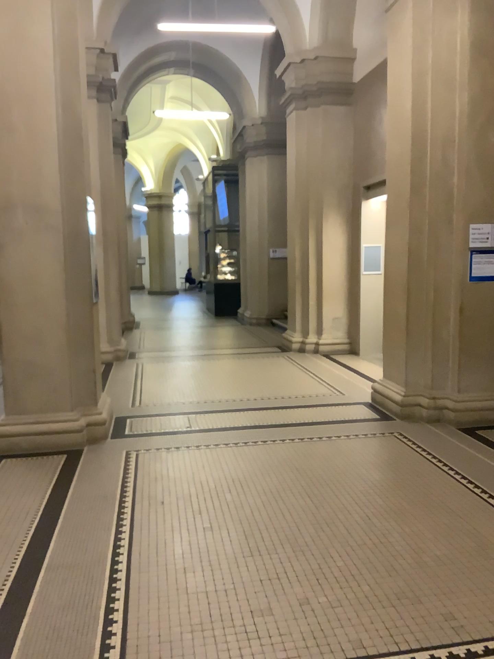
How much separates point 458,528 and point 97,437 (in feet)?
9.62

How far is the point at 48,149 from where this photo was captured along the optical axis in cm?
435

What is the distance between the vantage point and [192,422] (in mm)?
4988

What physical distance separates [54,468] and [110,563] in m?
1.52

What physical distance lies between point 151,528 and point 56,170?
2854 millimetres

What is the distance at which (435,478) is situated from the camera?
3.78 m

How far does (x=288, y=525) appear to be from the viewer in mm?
3182

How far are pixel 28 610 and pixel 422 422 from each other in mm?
3568

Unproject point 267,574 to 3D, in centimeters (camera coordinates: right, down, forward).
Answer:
(11, 122, 268)

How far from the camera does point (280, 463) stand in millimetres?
4129

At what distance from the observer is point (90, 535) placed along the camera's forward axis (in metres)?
3.07

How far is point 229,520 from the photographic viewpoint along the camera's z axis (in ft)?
10.6

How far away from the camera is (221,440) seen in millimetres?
4648

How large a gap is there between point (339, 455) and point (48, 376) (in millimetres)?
2448

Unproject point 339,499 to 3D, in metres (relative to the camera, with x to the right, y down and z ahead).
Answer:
(0.60, 1.13, 3.51)

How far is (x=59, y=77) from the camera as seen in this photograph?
14.4 feet

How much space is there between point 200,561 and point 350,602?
0.77 meters

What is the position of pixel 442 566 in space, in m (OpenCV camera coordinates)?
(0.97, 1.21, 2.73)
